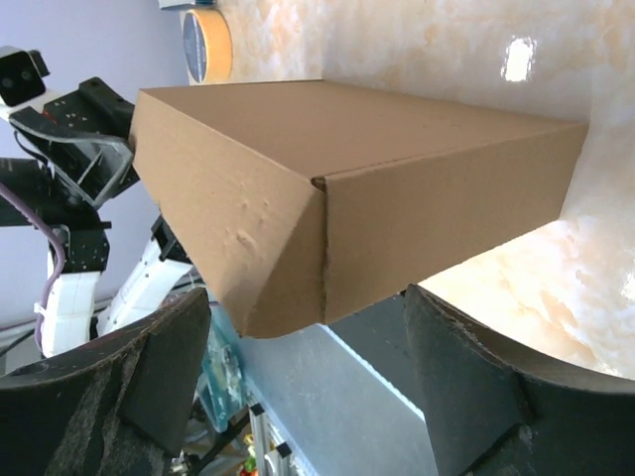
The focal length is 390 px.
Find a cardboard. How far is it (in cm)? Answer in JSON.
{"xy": [296, 190], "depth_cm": 12.7}
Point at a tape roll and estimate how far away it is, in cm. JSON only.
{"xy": [205, 30], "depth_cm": 53.3}
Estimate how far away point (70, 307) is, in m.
0.515
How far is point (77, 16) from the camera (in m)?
0.645
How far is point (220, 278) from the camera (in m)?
0.161
